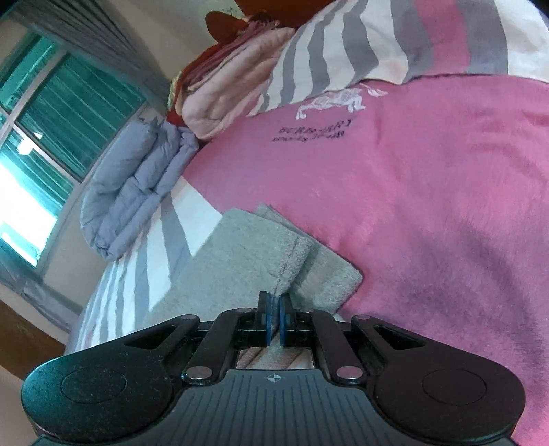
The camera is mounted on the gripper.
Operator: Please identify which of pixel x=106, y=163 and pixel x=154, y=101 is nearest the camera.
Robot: pixel x=106, y=163
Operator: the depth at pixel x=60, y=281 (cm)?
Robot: 139.2 centimeters
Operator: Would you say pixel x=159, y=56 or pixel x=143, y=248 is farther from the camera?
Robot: pixel x=159, y=56
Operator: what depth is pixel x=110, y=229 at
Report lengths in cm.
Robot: 76.9 centimeters
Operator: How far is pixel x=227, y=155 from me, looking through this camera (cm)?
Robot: 51.2 centimeters
